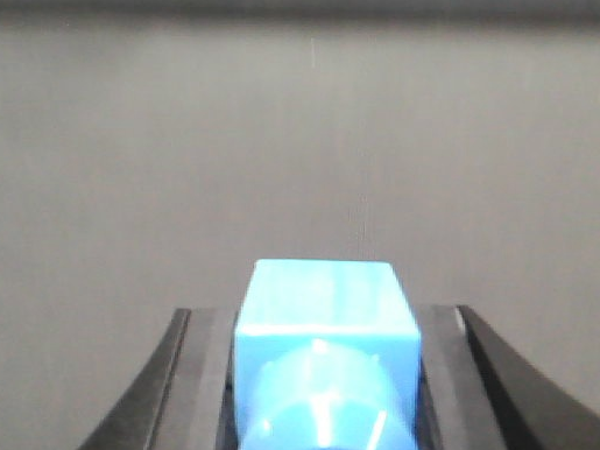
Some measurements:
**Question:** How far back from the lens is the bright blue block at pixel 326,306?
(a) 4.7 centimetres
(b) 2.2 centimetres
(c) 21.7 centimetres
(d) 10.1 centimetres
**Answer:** (d) 10.1 centimetres

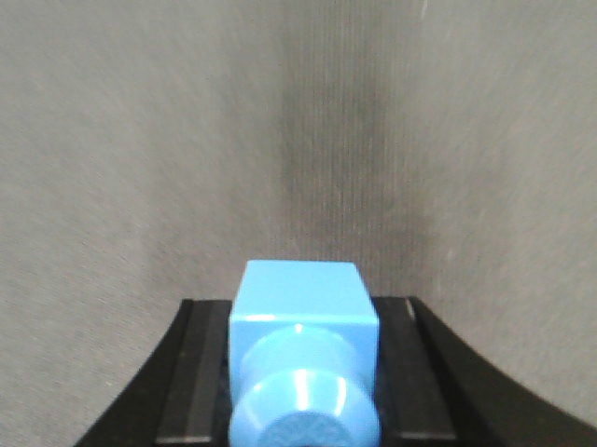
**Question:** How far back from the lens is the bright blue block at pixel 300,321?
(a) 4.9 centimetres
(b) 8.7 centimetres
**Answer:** (b) 8.7 centimetres

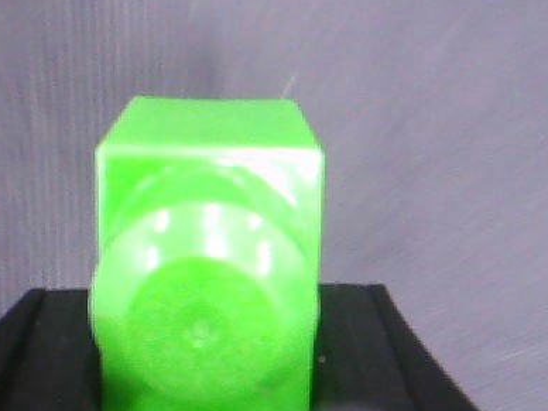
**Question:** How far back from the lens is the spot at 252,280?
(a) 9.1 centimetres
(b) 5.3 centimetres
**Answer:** (a) 9.1 centimetres

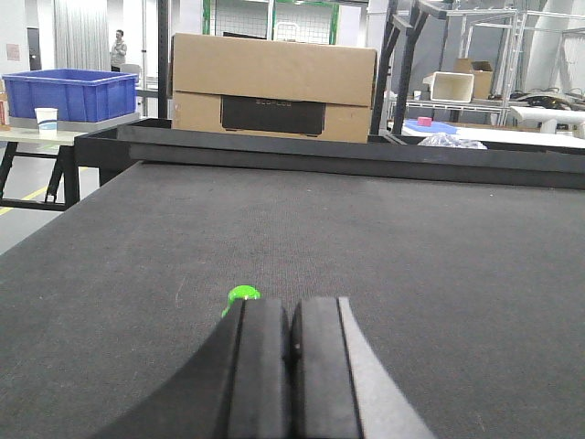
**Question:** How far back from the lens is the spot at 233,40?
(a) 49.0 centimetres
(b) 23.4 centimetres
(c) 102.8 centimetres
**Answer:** (c) 102.8 centimetres

